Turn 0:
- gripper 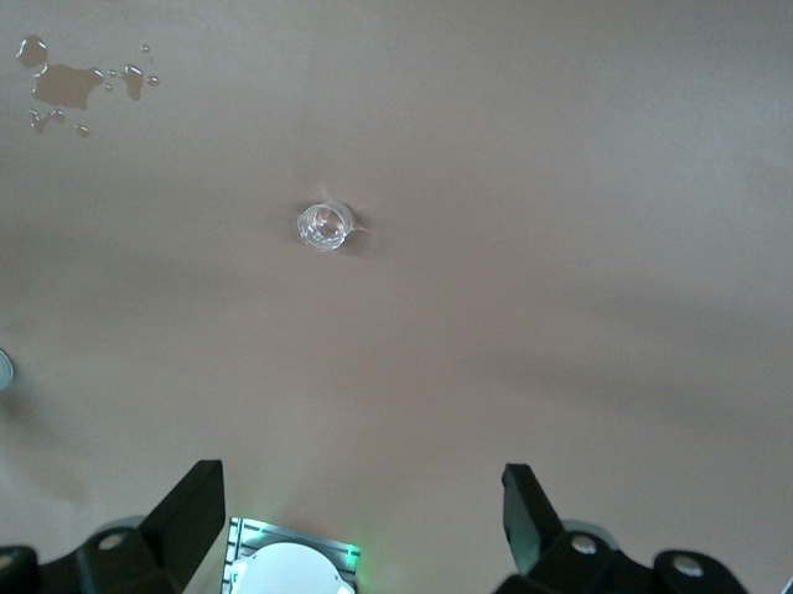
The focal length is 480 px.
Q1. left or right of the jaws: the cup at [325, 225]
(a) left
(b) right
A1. (a) left

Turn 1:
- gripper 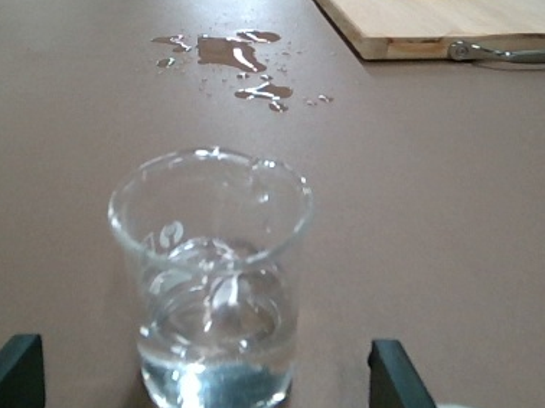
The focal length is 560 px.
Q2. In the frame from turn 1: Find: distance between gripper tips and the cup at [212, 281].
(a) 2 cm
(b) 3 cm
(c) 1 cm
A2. (b) 3 cm

